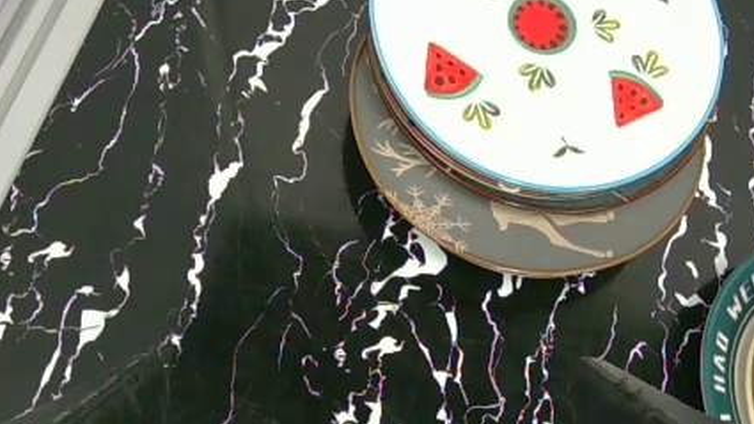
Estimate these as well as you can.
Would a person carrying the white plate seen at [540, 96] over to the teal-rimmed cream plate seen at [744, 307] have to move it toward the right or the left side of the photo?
right
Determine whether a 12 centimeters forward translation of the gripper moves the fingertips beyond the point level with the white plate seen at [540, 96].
no
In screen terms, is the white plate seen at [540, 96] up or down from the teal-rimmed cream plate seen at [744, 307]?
up
